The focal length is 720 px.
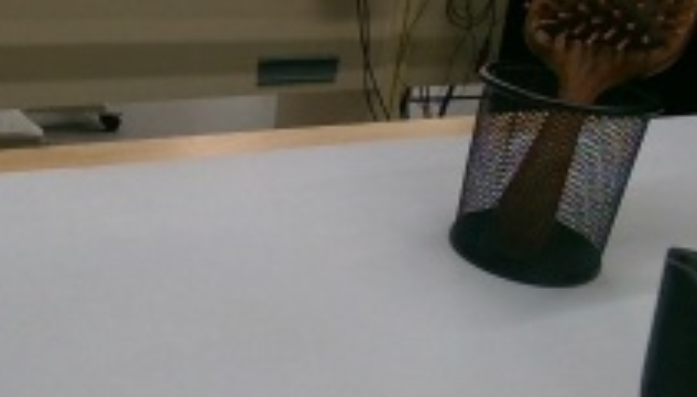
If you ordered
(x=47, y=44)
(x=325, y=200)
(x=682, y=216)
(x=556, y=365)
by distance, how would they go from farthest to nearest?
(x=47, y=44) → (x=682, y=216) → (x=325, y=200) → (x=556, y=365)

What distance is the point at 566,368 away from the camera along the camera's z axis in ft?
1.074

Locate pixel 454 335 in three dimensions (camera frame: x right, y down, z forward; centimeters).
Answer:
(4.7, 6.3, 33.7)

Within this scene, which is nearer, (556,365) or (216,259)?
(556,365)

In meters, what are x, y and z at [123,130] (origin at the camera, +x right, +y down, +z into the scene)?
(-0.706, -0.214, 2.179)

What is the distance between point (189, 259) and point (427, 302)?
0.121 m

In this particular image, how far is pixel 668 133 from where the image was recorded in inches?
27.42

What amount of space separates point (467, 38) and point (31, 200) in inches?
64.44

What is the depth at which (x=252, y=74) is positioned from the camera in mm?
1653

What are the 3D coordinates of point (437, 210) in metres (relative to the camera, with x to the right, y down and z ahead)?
(0.054, 0.008, 0.468)

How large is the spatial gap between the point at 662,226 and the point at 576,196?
0.146m

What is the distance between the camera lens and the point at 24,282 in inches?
12.49

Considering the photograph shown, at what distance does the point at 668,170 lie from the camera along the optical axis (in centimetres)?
60.3

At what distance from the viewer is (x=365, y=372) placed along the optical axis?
0.986ft

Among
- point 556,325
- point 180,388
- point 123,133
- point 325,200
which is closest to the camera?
point 180,388

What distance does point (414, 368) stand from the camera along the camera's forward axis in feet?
1.010

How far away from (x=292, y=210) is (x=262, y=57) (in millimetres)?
1262

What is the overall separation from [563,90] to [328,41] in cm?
134.7

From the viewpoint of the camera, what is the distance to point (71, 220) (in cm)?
38.2

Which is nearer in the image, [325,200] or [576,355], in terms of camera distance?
[576,355]

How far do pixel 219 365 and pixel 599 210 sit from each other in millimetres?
210

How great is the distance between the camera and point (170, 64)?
154.1cm

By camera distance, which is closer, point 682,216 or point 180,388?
point 180,388
